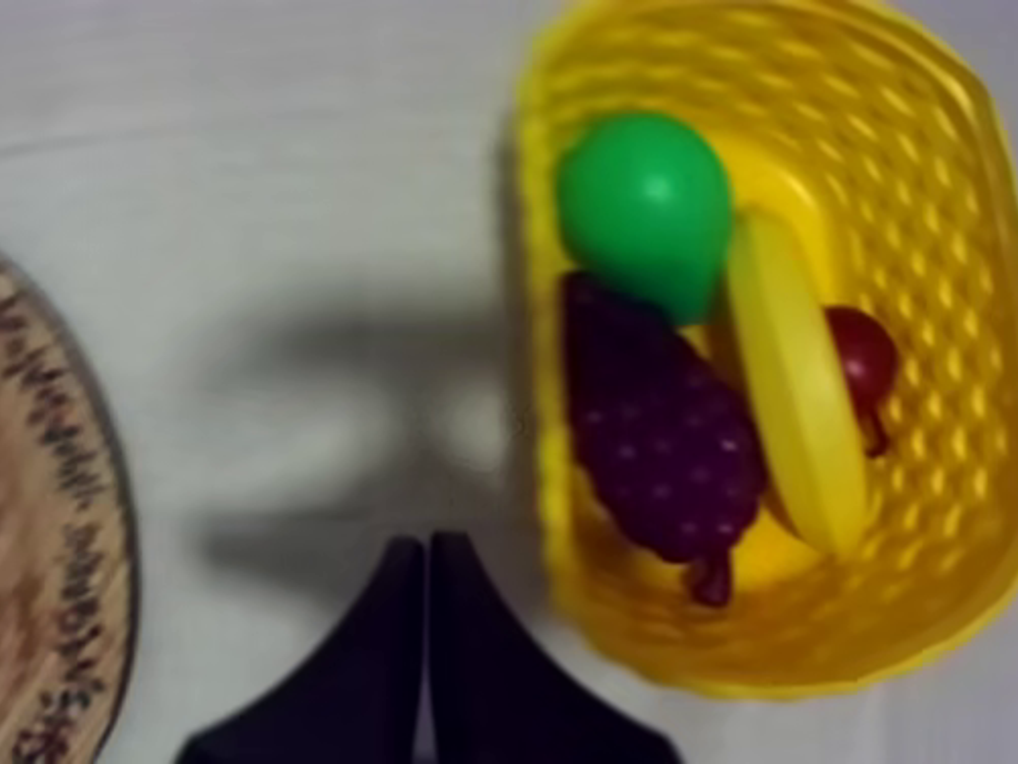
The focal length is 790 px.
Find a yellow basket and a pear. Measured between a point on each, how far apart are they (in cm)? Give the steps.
Yellow basket: pixel (972, 303), depth ≈ 24.6 cm
Pear: pixel (647, 204), depth ≈ 25.7 cm
Difference in the image plane ≈ 13.0 cm
Depth difference = 25.7 − 24.6 = 1.1 cm
Total distance = √(difference in the image plane² + depth difference²) = √(13.0² + 1.1²) = 13.0 cm
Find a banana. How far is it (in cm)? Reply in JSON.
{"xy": [799, 385], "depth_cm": 25.3}
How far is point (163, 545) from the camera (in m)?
0.294
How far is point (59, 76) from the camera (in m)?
0.310
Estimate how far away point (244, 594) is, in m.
0.293
